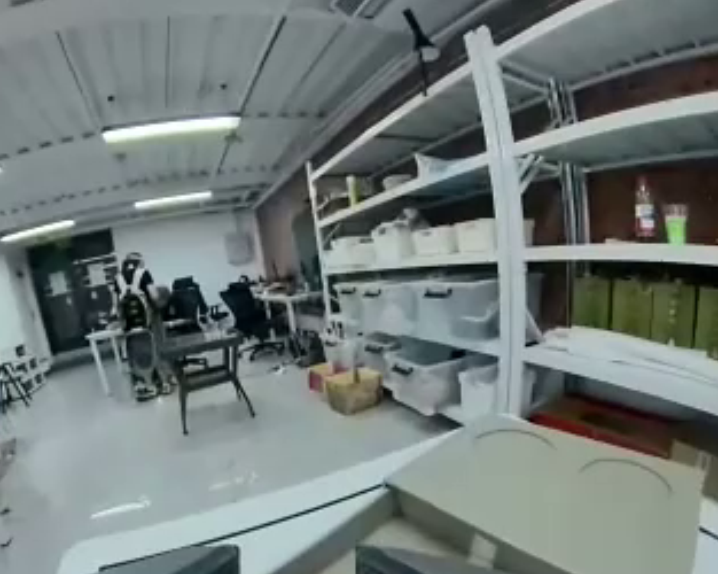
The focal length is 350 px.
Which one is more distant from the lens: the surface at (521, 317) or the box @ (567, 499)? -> surface at (521, 317)
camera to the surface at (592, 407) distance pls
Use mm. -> 1517
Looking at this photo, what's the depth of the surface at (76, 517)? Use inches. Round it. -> 45
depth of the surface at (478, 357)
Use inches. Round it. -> 77
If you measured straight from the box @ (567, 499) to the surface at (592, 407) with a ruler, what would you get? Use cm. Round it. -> 166
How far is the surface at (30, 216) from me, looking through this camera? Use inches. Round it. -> 164
